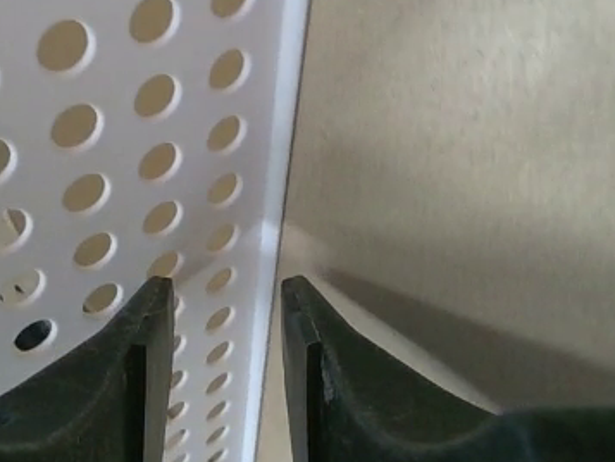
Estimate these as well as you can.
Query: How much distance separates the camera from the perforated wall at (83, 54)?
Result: Its depth is about 105mm.
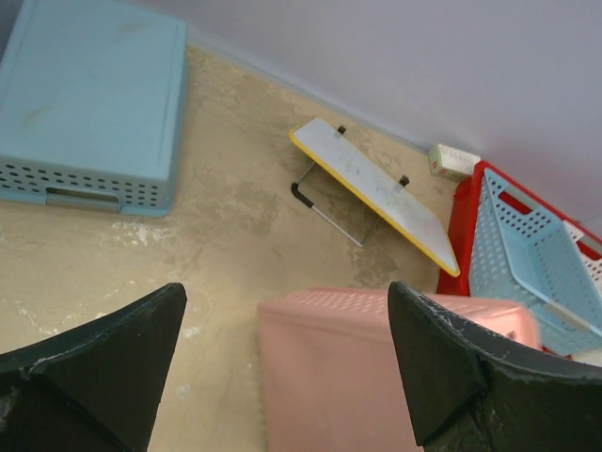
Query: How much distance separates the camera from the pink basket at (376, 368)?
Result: Its depth is about 278mm.
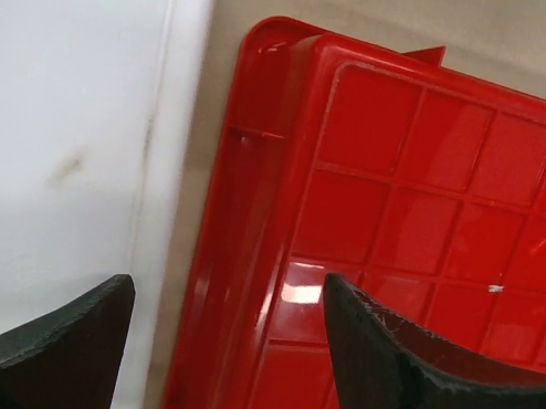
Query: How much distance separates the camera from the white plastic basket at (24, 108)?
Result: Its depth is about 132mm.
